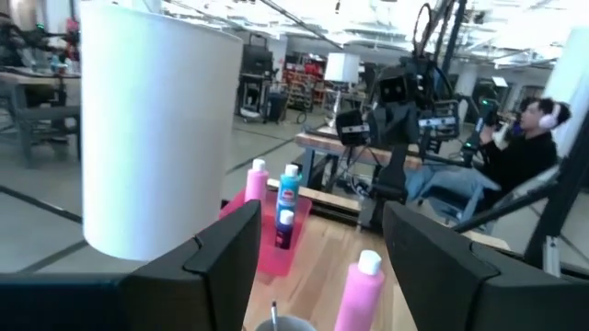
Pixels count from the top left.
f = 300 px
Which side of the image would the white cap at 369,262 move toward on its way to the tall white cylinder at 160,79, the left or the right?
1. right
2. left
2.
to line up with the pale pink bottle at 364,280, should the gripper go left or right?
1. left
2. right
2.
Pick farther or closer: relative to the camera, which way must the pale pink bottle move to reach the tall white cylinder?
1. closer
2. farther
1.
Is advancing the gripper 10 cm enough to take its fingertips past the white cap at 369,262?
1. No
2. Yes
1.
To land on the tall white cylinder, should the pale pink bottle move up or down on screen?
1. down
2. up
2.
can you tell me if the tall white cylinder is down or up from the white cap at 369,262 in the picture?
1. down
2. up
2.
